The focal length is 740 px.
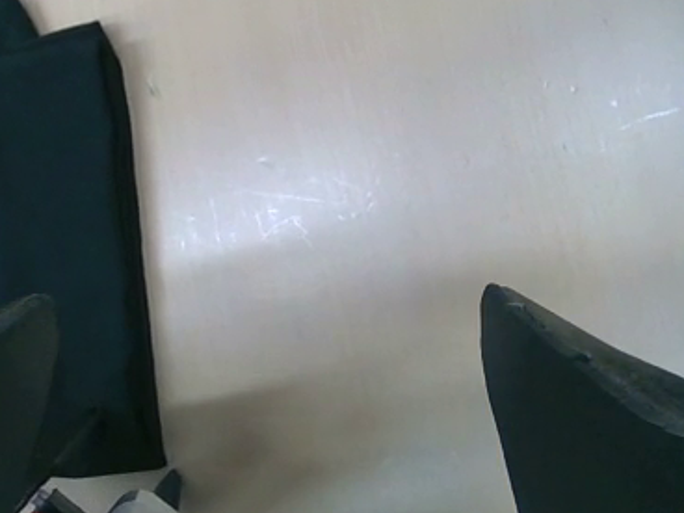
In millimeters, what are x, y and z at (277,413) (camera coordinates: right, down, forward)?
(-28, 67, 321)

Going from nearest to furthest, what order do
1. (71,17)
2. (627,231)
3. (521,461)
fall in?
(521,461) < (627,231) < (71,17)

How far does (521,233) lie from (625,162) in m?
0.045

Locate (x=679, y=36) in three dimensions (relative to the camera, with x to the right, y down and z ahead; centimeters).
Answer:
(12.1, -8.0, 26.7)

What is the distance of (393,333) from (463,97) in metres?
0.099

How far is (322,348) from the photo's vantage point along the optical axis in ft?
1.028

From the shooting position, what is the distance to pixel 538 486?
120 millimetres

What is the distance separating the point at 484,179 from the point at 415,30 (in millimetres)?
66

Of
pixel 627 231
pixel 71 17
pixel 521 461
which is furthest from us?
pixel 71 17

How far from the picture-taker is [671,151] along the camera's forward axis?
270 mm

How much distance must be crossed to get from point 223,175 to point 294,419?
110mm

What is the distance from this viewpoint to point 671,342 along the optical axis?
0.274 m

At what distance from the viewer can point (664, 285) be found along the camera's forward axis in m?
0.274

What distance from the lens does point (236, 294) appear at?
0.323 meters

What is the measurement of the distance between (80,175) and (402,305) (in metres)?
0.155

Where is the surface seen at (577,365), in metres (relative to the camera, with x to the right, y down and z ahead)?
(0.032, 0.015, 0.104)

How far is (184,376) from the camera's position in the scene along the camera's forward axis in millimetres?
333

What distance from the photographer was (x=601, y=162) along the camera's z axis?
0.278m

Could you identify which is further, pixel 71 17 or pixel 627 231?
pixel 71 17

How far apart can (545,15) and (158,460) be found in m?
0.250

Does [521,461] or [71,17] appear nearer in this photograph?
[521,461]

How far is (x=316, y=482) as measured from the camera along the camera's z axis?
1.041ft
